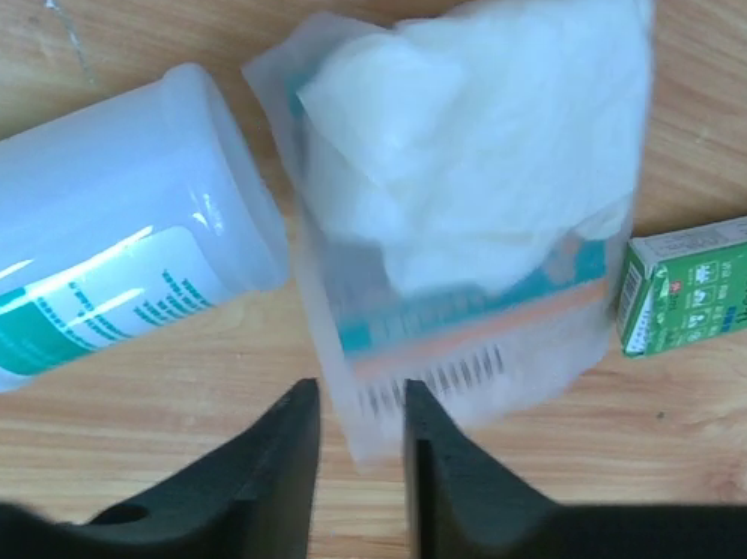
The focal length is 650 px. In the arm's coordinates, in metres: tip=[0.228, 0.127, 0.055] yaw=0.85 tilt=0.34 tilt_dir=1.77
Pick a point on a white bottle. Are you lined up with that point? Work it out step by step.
White bottle: at (35, 250)
Going straight down, the gripper lands at: (339, 314)
Error right in the image ≈ -0.056 m
Error up in the image ≈ 0.047 m
Image right, in the arm's axes = (cos(yaw), sin(yaw)) = (cos(0.85), sin(0.85)) = (0.660, 0.751)
Image up, in the arm's axes = (-sin(yaw), cos(yaw)) = (-0.751, 0.660)
Move = error right × image right + error up × image up = -0.056 × (0.660, 0.751) + 0.047 × (-0.751, 0.660) = (-0.072, -0.011) m
New position = tip + move = (0.228, 0.127) + (-0.072, -0.011) = (0.156, 0.116) m
Distance to move = √((-0.072)² + (-0.011)²) = 0.073 m
Lined up (within 0.02 m)? 0.073 ≥ 0.02, so no
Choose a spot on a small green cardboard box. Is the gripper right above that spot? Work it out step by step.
Small green cardboard box: at (722, 277)
Going straight down, the gripper lands at: (339, 314)
Error right in the image ≈ 0.107 m
Error up in the image ≈ 0.005 m
Image right, in the arm's axes = (cos(yaw), sin(yaw)) = (cos(0.85), sin(0.85)) = (0.660, 0.751)
Image up, in the arm's axes = (-sin(yaw), cos(yaw)) = (-0.751, 0.660)
Move = error right × image right + error up × image up = 0.107 × (0.660, 0.751) + 0.005 × (-0.751, 0.660) = (0.067, 0.084) m
New position = tip + move = (0.228, 0.127) + (0.067, 0.084) = (0.295, 0.211) m
Distance to move = √(0.067² + 0.084²) = 0.107 m
Lined up (within 0.02 m)? 0.107 ≥ 0.02, so no
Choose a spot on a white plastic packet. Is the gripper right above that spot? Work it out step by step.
White plastic packet: at (465, 232)
Going straight down, the gripper lands at: (339, 314)
Error right in the image ≈ 0.029 m
Error up in the image ≈ 0.028 m
Image right, in the arm's axes = (cos(yaw), sin(yaw)) = (cos(0.85), sin(0.85)) = (0.660, 0.751)
Image up, in the arm's axes = (-sin(yaw), cos(yaw)) = (-0.751, 0.660)
Move = error right × image right + error up × image up = 0.029 × (0.660, 0.751) + 0.028 × (-0.751, 0.660) = (-0.002, 0.040) m
New position = tip + move = (0.228, 0.127) + (-0.002, 0.040) = (0.226, 0.167) m
Distance to move = √((-0.002)² + 0.040²) = 0.040 m
Lined up (within 0.02 m)? 0.040 ≥ 0.02, so no
